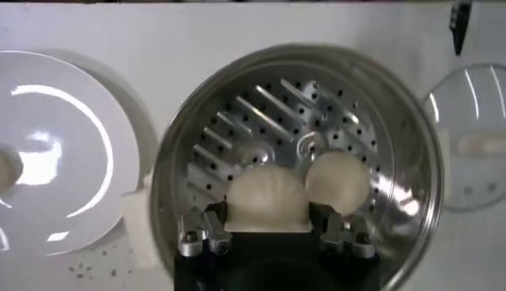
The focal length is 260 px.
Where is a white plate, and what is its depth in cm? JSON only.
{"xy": [67, 131], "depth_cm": 41.4}
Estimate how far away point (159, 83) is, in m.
0.424
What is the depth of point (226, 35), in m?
0.427
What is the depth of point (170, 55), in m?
0.420
